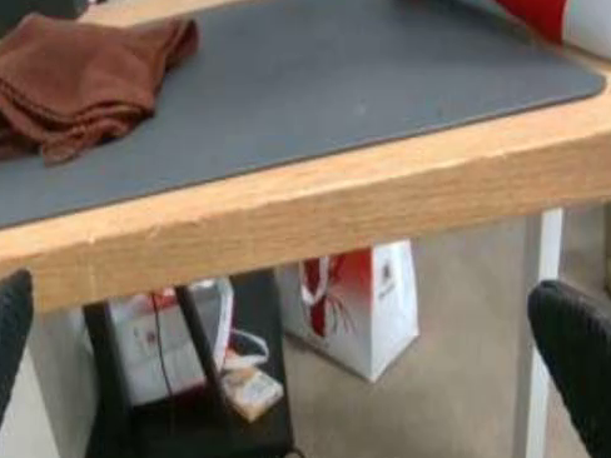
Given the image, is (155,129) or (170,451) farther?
(170,451)

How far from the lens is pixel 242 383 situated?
1381 mm

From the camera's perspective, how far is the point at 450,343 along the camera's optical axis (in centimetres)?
154.1

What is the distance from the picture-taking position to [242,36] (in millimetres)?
533

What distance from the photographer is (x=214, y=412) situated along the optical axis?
134.1cm

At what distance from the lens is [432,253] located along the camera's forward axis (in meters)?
1.82

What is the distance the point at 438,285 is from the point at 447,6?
1248mm

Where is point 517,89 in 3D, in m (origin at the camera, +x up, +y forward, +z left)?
(0.055, 0.348, -0.111)

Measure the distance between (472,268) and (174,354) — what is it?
0.86 meters

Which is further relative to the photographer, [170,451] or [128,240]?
[170,451]

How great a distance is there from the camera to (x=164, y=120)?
388 mm

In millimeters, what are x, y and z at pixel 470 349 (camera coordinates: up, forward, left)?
(-218, 1512, -384)

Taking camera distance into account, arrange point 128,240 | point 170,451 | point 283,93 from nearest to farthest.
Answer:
point 128,240
point 283,93
point 170,451

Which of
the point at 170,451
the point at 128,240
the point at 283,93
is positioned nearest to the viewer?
the point at 128,240

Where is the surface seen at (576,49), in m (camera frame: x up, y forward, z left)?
(0.078, 0.386, -0.156)

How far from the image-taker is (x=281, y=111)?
372 millimetres

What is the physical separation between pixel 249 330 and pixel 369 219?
1.24 m

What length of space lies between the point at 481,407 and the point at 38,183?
3.957ft

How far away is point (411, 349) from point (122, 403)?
69.9cm

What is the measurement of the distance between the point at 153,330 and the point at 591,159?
1.12 meters

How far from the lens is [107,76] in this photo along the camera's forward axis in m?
0.39

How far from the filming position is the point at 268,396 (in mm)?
1347

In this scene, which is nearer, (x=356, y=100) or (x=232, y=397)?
(x=356, y=100)
